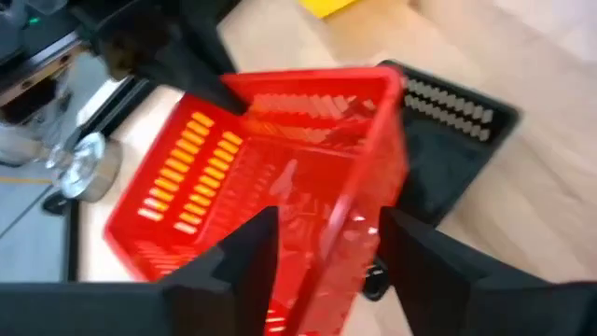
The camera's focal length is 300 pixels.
Of two statements, 'the black basket near <459, 122> is left of the centre' and 'the black basket near <459, 122> is right of the centre', which is false, the first or the second? the first
If the image were mistakenly rotated a full 360 degrees, which side of centre would the black basket near <459, 122> land on, right or left? right
